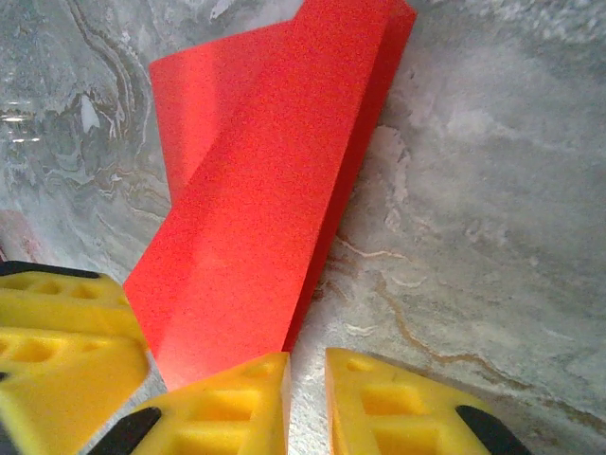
Input: From where this photo was taken, how far away is the spot at [134, 365]?
Output: It's roughly 12.1cm from the lens.
Input: Check whether the distance from the camera to the spot at [320, 126] is below 10cm. True or false?
Output: true
Input: Can you see whether the spot at [374, 58] or the spot at [90, 97] is farther from the camera?
Output: It's the spot at [90, 97].
